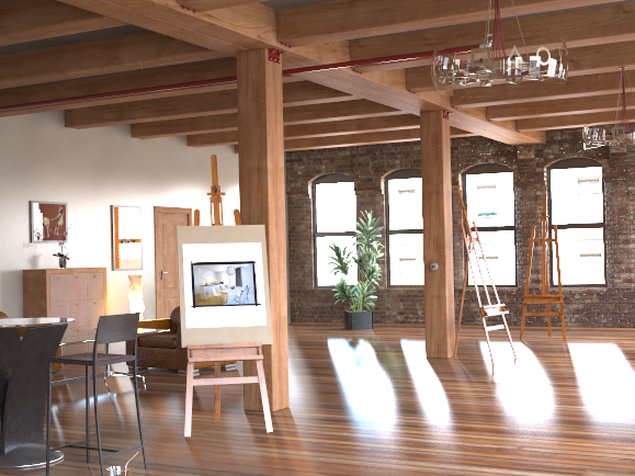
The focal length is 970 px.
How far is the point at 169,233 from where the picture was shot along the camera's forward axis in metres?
15.2

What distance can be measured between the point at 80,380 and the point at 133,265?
4740mm

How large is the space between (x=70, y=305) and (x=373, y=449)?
6.90 metres

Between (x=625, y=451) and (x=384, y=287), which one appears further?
(x=384, y=287)

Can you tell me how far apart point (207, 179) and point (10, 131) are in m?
4.55

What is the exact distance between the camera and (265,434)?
281 inches

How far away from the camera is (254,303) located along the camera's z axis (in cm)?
746

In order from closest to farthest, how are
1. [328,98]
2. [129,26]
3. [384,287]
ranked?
[129,26] < [328,98] < [384,287]

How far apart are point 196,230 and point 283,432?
1678 mm

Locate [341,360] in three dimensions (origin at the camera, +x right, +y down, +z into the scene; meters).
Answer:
(0.30, 1.52, 12.12)

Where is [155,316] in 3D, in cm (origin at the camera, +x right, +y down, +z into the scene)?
(-248, 120, 1475)

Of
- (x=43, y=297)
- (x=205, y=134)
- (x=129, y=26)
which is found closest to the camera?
(x=129, y=26)

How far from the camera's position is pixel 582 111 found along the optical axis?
1292 cm

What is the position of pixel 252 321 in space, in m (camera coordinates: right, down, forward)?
(-0.50, 0.64, 7.41)

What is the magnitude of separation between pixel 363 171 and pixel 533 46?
480 inches

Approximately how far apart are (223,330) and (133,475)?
1703 mm

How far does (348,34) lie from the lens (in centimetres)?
801

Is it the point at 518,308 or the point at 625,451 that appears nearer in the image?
the point at 625,451

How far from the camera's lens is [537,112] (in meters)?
13.1

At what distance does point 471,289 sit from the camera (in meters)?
17.0

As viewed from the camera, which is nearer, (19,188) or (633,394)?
(633,394)

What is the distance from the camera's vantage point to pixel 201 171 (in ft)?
52.5

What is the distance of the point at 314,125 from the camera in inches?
575
